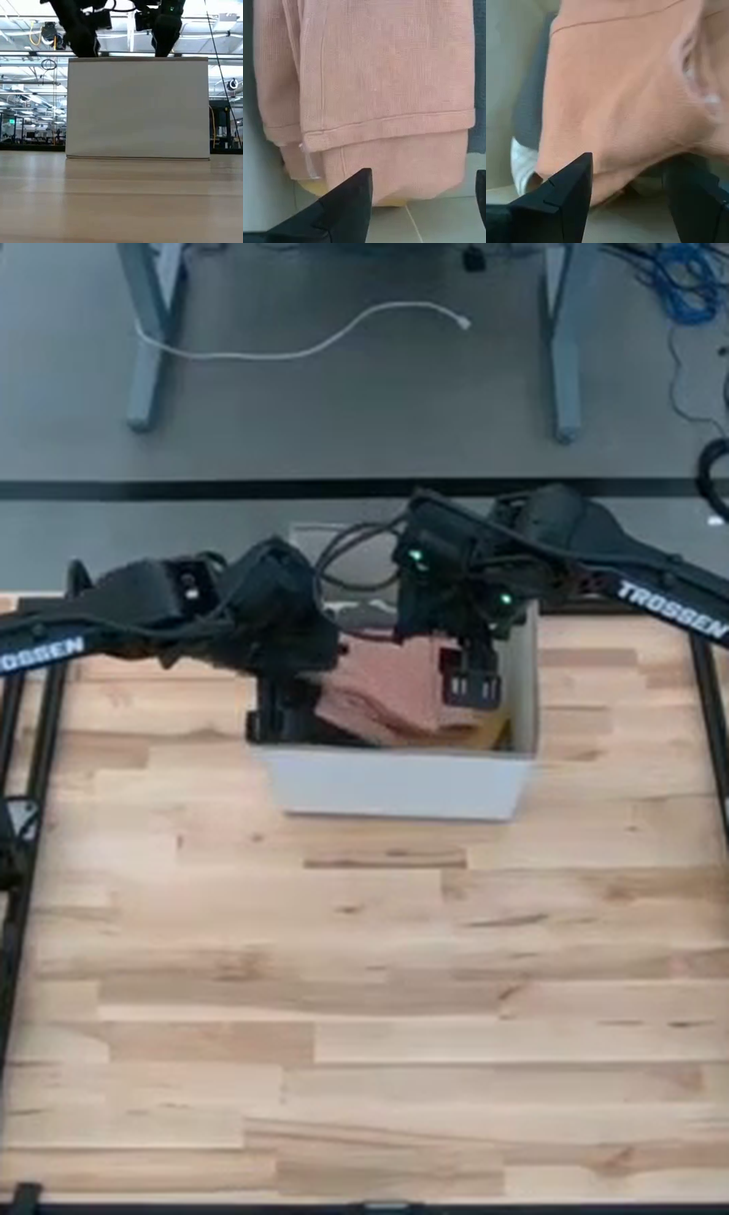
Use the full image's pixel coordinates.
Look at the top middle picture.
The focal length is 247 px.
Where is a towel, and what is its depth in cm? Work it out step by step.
Location: (385, 83)
Endpoints: (258, 102), (473, 102)
Apparent size = 473 − 258 = 215 px
True size ≈ 17.7 cm
Depth = focal length × true size ÷ apparent size = 247 × 17.7 ÷ 215 = 20.3 cm
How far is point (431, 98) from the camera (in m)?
0.20
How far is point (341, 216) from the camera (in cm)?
6.7
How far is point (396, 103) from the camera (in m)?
0.19
